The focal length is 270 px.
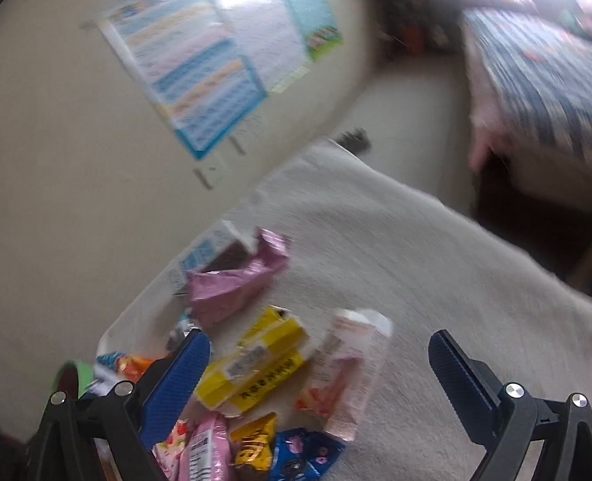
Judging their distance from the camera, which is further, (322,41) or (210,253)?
(322,41)

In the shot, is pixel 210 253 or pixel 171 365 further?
pixel 210 253

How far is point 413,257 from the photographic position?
0.852 ft

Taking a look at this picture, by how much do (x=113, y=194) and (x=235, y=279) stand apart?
20.17 inches

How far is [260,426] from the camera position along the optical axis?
199mm

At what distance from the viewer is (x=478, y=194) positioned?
1.323ft

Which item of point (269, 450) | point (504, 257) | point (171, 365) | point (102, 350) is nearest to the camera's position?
point (171, 365)

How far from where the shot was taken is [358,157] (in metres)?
1.152

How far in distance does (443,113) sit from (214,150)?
44.37 inches

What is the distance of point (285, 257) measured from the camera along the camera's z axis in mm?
304

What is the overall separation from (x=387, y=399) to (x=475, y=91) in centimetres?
64.5

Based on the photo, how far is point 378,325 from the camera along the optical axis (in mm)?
210

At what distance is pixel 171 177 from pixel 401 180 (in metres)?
0.806

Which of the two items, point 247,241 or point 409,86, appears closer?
point 247,241

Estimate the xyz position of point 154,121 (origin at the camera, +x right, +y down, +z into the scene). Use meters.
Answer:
(-0.393, -0.329, 0.620)

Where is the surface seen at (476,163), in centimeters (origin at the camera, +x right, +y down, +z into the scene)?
(30.5, -13.9, 37.8)

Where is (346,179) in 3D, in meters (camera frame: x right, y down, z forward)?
(0.070, -0.086, 0.369)

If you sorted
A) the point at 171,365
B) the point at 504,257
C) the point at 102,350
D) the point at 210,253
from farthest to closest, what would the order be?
the point at 102,350 > the point at 210,253 > the point at 504,257 > the point at 171,365

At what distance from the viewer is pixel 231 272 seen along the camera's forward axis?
0.997ft

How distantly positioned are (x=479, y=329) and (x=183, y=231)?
782 millimetres

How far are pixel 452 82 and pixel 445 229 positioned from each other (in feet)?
5.567

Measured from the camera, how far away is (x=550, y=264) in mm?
359

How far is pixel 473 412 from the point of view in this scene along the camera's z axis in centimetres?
5.8
